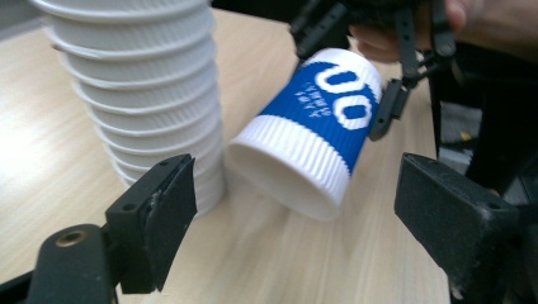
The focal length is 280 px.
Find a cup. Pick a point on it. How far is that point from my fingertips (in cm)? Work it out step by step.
Where the fingertips would meet: pixel (294, 167), depth ~ 11.2 cm
Cup: pixel (293, 151), depth ~ 13.2 cm
Forward = object depth - fingertip depth = 13.2 - 11.2 = 2.0 cm
Right of the fingertips ~ 0.2 cm
Down from the fingertips ~ -0.7 cm
Distance = sqrt(forward**2 + right**2 + down**2) = sqrt(2.0**2 + 0.2**2 + (-0.7)**2) = 2.1 cm
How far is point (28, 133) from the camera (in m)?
0.268
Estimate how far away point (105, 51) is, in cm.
11.7
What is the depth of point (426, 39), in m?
0.183
